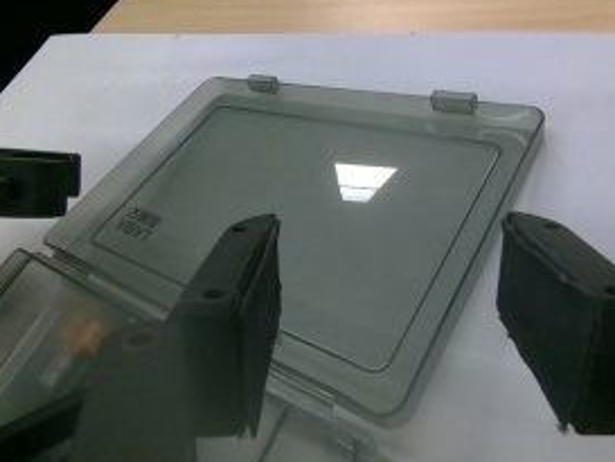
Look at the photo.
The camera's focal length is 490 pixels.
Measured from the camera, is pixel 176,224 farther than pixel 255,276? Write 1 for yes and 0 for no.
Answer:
1
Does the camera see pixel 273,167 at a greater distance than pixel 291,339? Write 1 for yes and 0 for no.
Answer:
1
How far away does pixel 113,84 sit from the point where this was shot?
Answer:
0.374 m or so.
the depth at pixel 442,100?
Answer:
I'd estimate 0.212 m.
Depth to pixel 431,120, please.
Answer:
0.216 m or so.
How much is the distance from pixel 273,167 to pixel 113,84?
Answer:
About 0.196 m apart.
